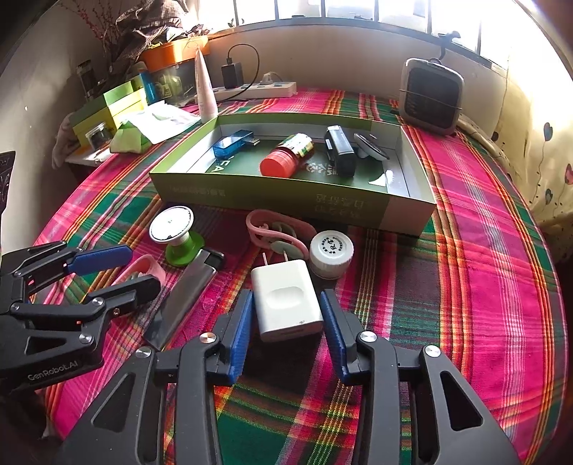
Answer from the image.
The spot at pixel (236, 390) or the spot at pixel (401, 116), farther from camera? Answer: The spot at pixel (401, 116) lies farther out.
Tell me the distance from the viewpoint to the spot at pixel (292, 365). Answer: It's about 4.1 inches away.
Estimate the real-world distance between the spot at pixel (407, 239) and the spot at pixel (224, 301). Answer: Approximately 5.5 inches.
